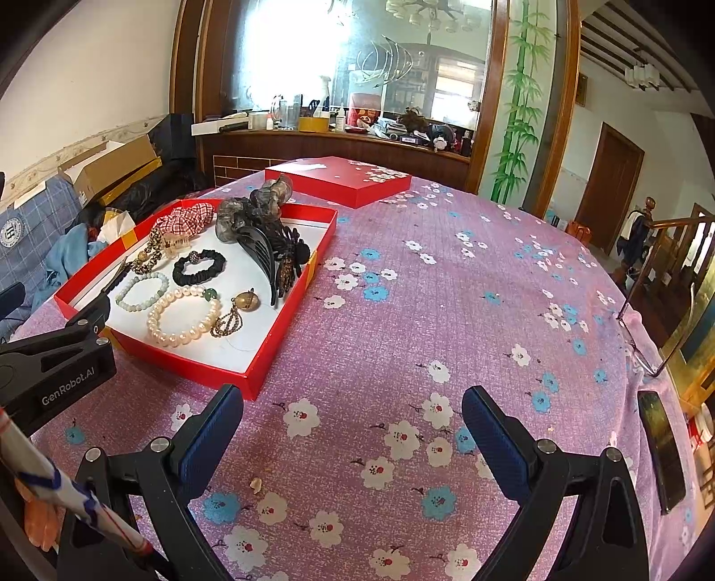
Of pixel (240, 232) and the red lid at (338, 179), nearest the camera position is pixel (240, 232).
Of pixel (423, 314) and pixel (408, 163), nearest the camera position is pixel (423, 314).
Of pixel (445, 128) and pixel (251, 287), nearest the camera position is pixel (251, 287).
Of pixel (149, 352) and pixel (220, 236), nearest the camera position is pixel (149, 352).
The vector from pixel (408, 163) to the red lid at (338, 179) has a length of 0.438 metres.
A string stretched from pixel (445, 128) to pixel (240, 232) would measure 0.832 metres.
